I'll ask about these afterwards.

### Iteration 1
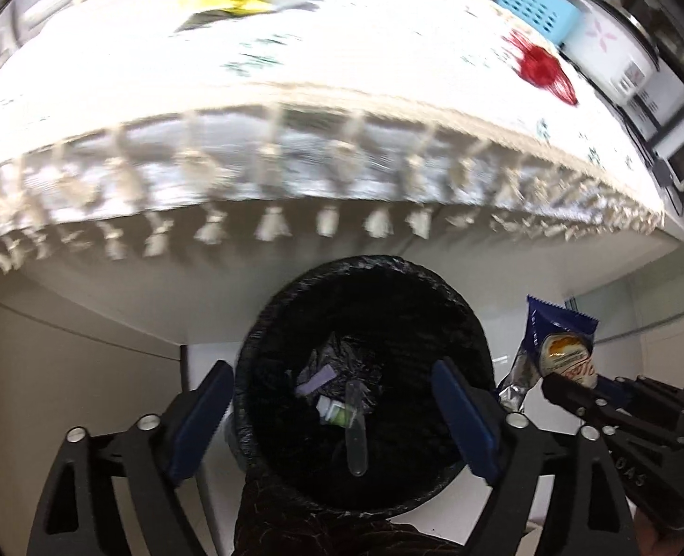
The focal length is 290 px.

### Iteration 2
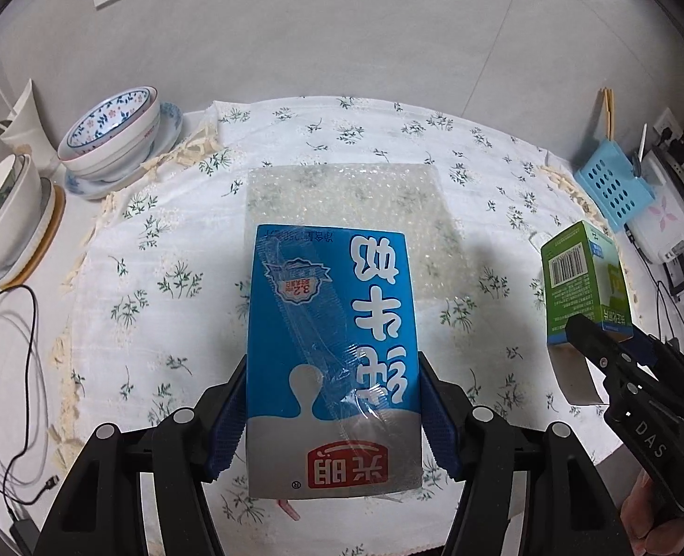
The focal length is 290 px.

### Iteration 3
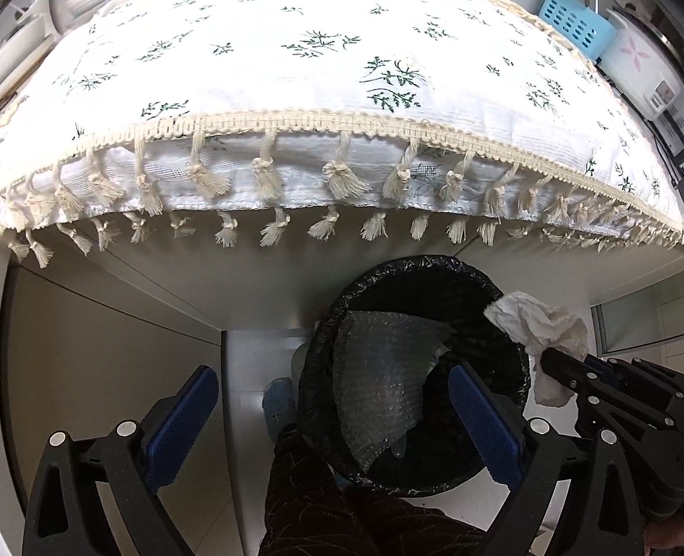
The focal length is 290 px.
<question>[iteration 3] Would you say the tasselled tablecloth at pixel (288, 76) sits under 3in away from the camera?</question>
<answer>No</answer>
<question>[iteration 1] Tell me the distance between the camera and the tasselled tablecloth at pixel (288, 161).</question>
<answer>4.3in</answer>
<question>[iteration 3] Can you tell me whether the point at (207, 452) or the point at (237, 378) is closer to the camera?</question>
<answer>The point at (207, 452)</answer>
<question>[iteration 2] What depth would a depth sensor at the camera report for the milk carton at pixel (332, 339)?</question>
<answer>4.0in</answer>
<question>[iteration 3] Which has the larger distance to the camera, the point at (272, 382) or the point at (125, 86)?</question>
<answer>The point at (272, 382)</answer>
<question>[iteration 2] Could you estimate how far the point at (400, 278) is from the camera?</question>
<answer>4.6in</answer>
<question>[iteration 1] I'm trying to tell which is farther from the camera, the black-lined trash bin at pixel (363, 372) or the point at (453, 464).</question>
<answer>The black-lined trash bin at pixel (363, 372)</answer>
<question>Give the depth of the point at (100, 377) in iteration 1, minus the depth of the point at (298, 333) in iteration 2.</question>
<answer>8.4in</answer>
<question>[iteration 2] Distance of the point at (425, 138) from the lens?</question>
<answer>14.9in</answer>
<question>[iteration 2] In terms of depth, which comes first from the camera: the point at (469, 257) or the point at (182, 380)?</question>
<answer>The point at (182, 380)</answer>
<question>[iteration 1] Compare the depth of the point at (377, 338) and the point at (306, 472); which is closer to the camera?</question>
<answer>The point at (306, 472)</answer>
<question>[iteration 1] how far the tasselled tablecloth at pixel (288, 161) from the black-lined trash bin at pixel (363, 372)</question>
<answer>17.8in</answer>
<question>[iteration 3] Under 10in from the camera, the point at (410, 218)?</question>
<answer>Yes</answer>
